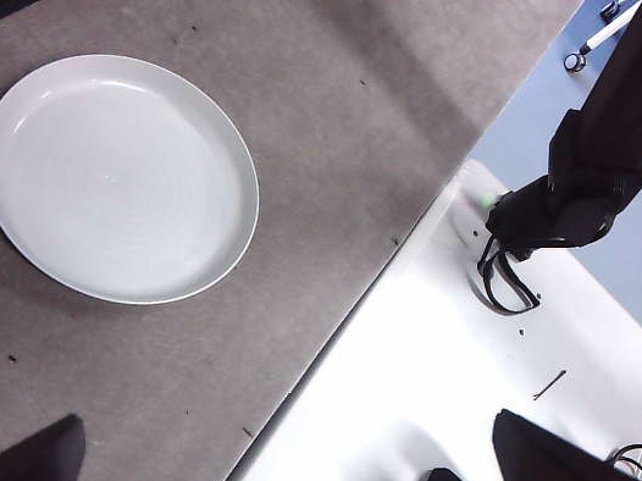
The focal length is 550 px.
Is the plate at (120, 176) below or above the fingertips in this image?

above

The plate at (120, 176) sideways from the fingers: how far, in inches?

left 4.8 in

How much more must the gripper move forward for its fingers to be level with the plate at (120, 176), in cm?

29.6 cm

